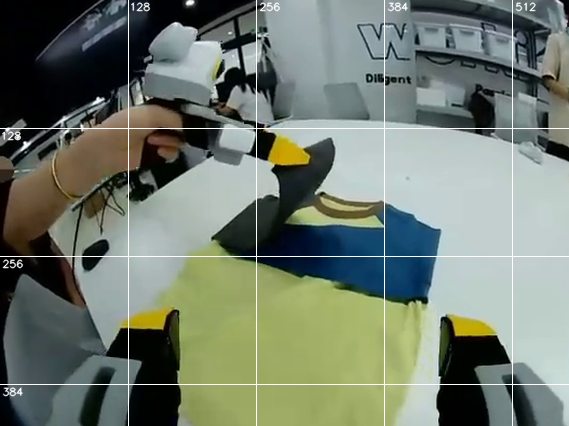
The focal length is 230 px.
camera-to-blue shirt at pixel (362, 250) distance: 30.3 cm
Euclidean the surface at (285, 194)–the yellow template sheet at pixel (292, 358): 17.0 cm
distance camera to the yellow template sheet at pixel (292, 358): 20.0 cm
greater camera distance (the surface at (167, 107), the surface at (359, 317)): The surface at (359, 317)
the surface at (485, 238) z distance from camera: 25.9 cm
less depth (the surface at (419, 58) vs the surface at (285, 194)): The surface at (285, 194)
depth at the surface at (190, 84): 15.3 cm
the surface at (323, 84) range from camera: 219.7 cm
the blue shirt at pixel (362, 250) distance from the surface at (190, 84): 28.6 cm
